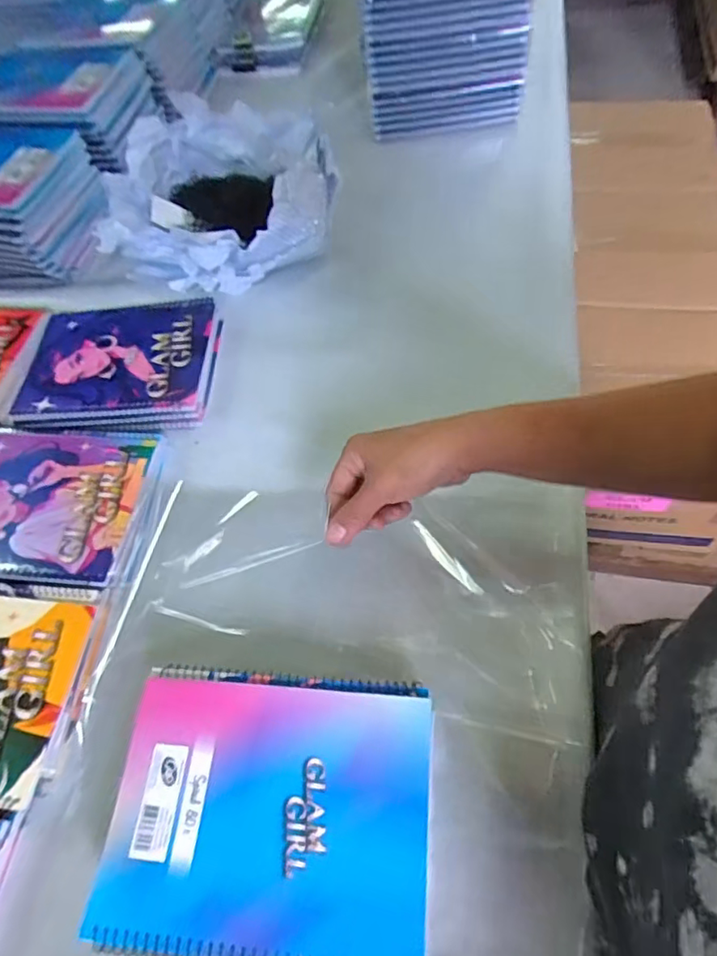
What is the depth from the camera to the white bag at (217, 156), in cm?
69.1
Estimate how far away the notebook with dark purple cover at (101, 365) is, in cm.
61.8
